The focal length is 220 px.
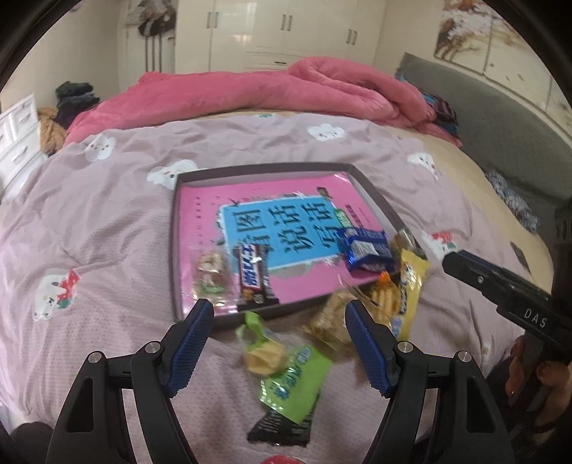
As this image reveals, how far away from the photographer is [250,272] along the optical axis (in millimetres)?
218

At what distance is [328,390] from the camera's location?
0.165 m

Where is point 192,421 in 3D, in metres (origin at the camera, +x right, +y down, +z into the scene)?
(-0.075, 0.149, 0.129)

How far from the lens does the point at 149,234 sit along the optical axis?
9.60 inches

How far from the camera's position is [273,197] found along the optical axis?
0.326 m

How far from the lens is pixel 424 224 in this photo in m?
0.348

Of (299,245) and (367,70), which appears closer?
(299,245)

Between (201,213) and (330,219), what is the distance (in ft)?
0.596

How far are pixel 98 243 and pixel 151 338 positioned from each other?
167 mm

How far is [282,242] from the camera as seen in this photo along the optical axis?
0.890 feet

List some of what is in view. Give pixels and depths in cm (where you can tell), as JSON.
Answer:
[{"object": "clear-wrapped snack", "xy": [211, 275]}, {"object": "blue packet", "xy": [368, 250], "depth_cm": 24.3}, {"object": "black packet", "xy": [282, 428], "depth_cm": 12.6}, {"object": "green packet", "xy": [290, 371], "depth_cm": 16.1}, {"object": "grey headboard", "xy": [501, 118]}, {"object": "brown chocolate bar", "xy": [254, 278], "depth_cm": 21.3}]

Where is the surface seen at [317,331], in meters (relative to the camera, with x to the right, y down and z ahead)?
(0.032, 0.079, 0.189)

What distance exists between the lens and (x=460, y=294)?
0.787ft

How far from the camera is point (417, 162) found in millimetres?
444

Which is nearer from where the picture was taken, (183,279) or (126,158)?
(183,279)

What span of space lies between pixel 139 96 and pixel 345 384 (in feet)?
3.095

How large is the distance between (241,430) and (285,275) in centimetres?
16.7

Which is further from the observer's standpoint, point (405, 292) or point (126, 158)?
point (126, 158)
